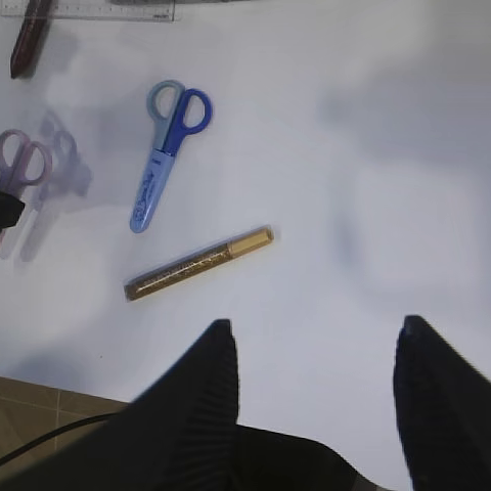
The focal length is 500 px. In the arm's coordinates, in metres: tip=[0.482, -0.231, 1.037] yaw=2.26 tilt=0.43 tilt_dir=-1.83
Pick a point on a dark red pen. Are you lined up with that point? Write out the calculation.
Dark red pen: pixel (30, 31)
Spot straight below the gripper: (395, 232)
Error right in the picture ≈ -0.301 m
Error up in the picture ≈ 0.164 m
Picture right, in the arm's axes = (cos(yaw), sin(yaw)) = (cos(2.26), sin(2.26)) = (-0.636, 0.772)
Picture up, in the arm's axes = (-sin(yaw), cos(yaw)) = (-0.772, -0.636)
Move = error right × picture right + error up × picture up = -0.301 × (-0.636, 0.772) + 0.164 × (-0.772, -0.636) = (0.065, -0.337) m
New position = tip + move = (0.482, -0.231) + (0.065, -0.337) = (0.547, -0.568) m
Distance to move = √(0.065² + (-0.337)²) = 0.343 m
Lined up (within 0.02 m)? 0.343 ≥ 0.02, so no
